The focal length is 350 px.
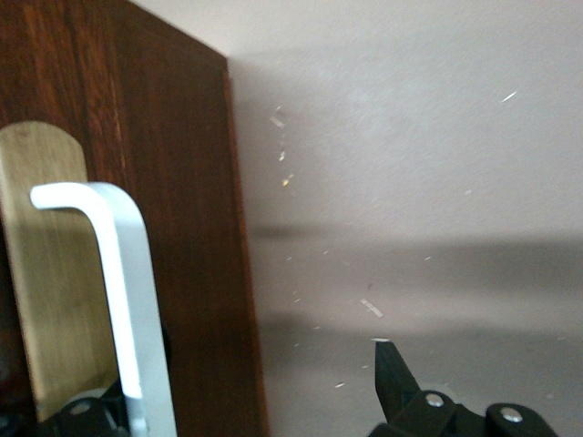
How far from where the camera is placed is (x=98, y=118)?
0.15 metres

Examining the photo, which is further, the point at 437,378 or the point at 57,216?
the point at 437,378

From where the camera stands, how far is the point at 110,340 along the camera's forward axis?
134mm

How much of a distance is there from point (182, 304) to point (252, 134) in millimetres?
127

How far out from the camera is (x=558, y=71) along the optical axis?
18.4 centimetres

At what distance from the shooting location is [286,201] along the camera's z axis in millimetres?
250

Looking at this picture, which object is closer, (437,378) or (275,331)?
(437,378)

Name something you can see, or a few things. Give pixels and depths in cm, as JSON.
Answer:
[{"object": "handle", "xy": [122, 291], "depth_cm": 10.9}]

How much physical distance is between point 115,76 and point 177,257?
92mm

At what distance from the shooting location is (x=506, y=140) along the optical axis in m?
0.20

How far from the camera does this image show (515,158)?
19.7 centimetres

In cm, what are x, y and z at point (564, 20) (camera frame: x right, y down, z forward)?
(13.9, -10.4, 18.1)

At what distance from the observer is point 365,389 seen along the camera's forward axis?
9.78 inches

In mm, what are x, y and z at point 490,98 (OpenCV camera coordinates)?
(110, -70, 197)

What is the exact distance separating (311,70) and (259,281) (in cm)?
15.4

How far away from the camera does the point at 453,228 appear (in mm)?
214

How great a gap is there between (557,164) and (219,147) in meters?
0.20
